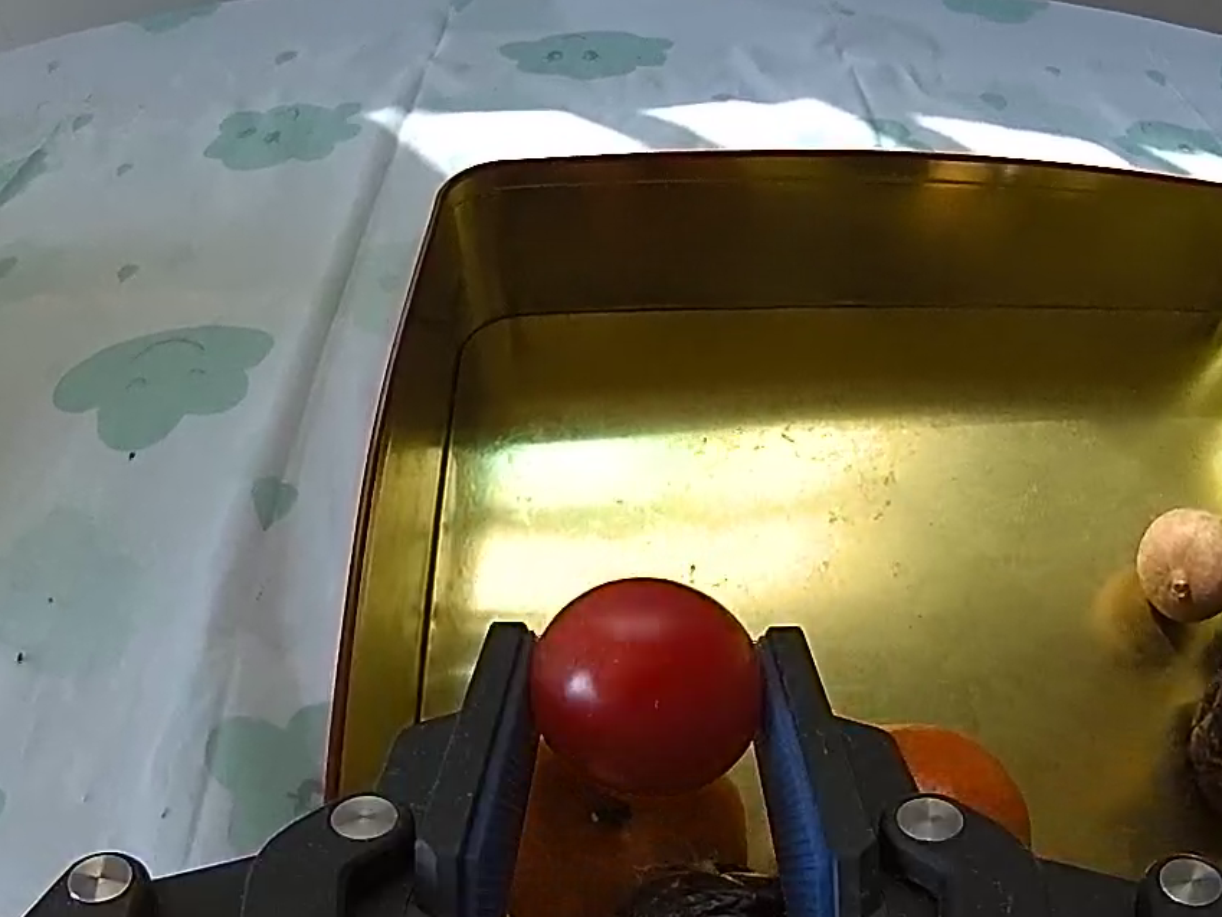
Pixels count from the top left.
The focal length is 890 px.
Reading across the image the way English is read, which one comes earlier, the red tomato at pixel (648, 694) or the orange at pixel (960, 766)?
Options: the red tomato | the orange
the red tomato

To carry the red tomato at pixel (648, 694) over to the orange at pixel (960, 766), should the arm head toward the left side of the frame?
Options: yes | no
no

